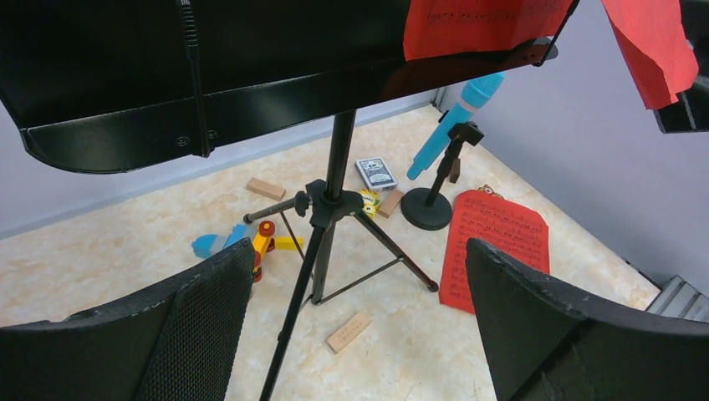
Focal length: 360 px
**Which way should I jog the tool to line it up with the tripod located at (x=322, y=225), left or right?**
left

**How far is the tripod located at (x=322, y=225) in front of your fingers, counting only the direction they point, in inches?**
5.7

